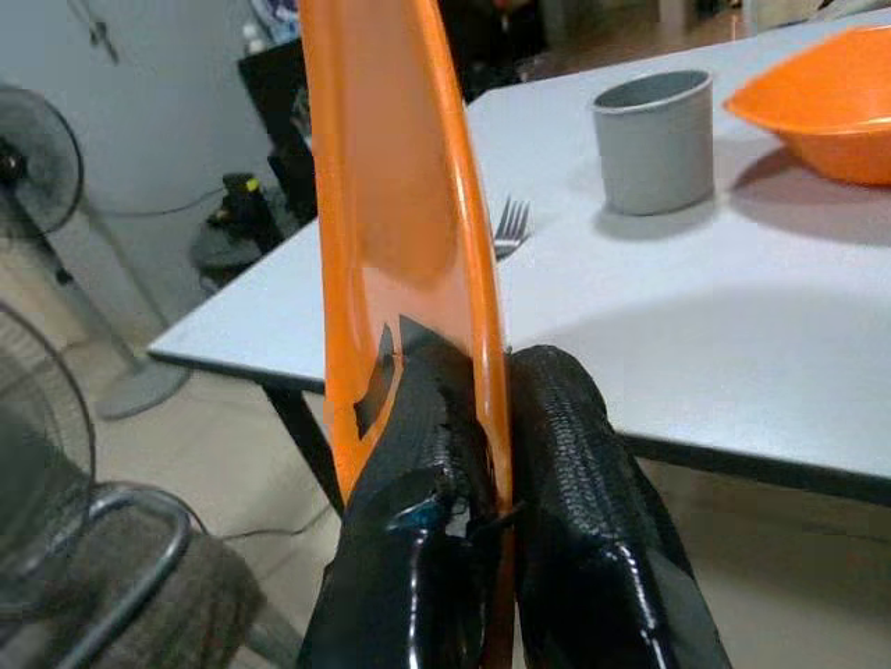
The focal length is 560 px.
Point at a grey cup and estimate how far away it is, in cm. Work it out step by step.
Pixel: (655, 140)
Opposite edges: (601, 153), (712, 135)
Apparent size = √((712 - 601)² + (153 - 135)²) = 112 px
True size ≈ 7.7 cm
Depth = focal length × true size / apparent size = 560 × 7.7 / 112 = 38.5 cm
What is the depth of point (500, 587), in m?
0.07
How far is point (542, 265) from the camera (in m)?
0.41
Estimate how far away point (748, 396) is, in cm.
26.3
